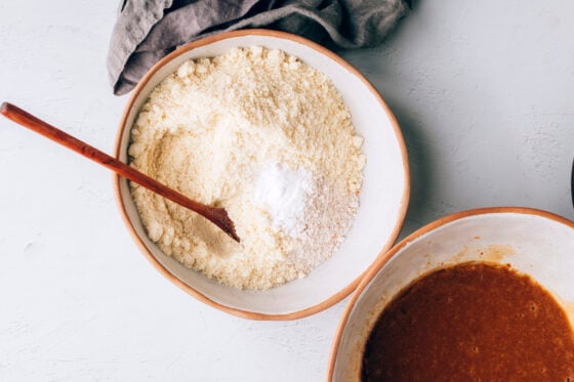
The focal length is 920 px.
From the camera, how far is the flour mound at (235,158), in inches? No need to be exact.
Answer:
In this image, the depth of the flour mound at (235,158) is roughly 28 inches.
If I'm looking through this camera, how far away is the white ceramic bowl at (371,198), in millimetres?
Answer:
From where the picture was taken, the white ceramic bowl at (371,198) is about 735 millimetres away.
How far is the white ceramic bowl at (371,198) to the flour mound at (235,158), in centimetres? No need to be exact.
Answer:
In the real scene, the white ceramic bowl at (371,198) and the flour mound at (235,158) are separated by 12 centimetres, point to point.
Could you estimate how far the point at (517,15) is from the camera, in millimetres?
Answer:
The point at (517,15) appears at a camera distance of 758 millimetres.
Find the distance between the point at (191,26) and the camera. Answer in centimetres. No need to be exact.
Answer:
The point at (191,26) is at a depth of 71 centimetres.
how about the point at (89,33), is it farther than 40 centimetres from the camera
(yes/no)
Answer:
yes
